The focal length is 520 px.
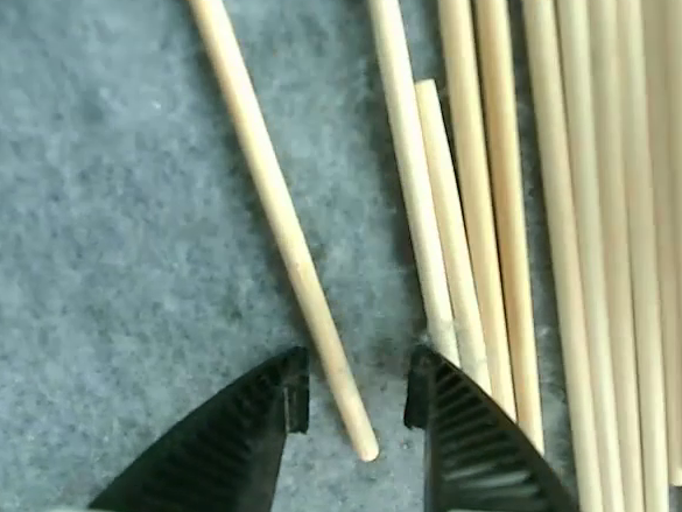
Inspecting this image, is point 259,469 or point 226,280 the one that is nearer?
point 259,469

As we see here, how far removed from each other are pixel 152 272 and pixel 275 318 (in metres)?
0.028

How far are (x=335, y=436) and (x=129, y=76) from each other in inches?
3.59

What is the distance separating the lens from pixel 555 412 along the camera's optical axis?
0.432 ft

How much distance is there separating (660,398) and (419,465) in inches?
2.39

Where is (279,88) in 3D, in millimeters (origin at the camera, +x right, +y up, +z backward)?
(-12, 34, -106)

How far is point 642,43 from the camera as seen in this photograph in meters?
0.107

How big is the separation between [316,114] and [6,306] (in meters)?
0.076

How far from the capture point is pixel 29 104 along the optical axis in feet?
0.334

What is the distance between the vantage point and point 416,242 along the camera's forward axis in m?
0.115

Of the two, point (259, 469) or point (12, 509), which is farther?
point (12, 509)

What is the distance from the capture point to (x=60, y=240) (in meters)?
0.109

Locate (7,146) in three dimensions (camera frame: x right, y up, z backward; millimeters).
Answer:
(-65, 21, -103)

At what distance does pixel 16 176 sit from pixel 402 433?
0.334 ft

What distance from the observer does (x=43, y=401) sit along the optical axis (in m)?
0.117

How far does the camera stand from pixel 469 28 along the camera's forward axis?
0.104m

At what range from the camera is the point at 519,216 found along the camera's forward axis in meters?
0.114

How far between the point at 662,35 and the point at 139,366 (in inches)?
5.11

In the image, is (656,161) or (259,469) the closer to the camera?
(259,469)

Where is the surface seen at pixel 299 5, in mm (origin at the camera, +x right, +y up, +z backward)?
(-8, 49, -103)

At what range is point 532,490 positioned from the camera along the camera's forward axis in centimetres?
8.2
